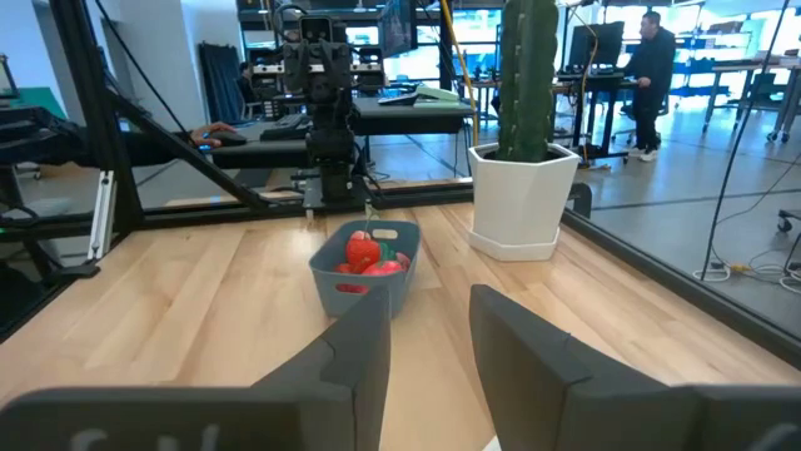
the red tomato at pixel (382, 268) depth along approach from the gripper tips ... 294 mm
side offset from the jaws to the red tomato at pixel (382, 268) ... 27 mm left
